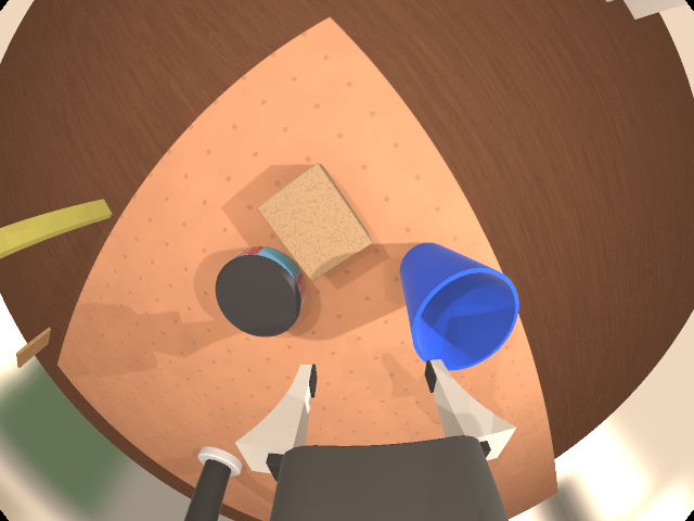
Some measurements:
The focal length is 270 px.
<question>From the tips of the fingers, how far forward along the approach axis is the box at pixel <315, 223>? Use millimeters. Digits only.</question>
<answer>81</answer>
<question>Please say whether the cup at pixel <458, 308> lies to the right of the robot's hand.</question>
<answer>yes</answer>
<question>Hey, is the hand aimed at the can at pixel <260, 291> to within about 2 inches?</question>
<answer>no</answer>
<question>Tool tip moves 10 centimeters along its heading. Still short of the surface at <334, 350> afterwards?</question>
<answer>yes</answer>
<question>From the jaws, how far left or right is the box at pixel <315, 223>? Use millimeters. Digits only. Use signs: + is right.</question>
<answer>-40</answer>
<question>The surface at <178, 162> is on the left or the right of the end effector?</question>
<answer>left</answer>
